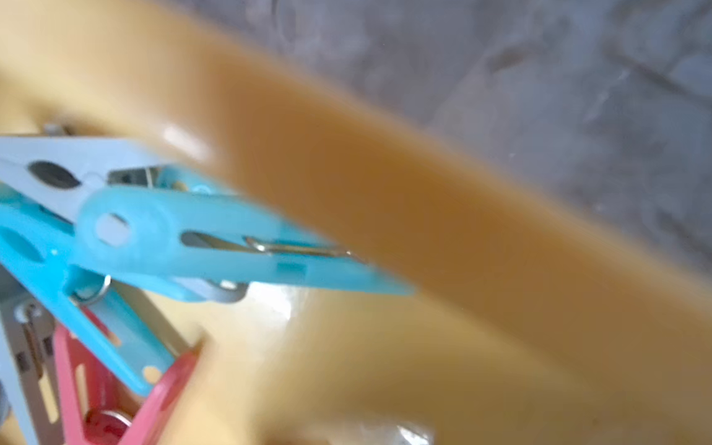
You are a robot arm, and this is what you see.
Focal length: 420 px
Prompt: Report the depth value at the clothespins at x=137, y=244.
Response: 6.8 cm.

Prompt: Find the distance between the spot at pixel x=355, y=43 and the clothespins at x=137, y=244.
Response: 5.2 cm.

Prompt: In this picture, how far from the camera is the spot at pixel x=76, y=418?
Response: 9.2 cm.

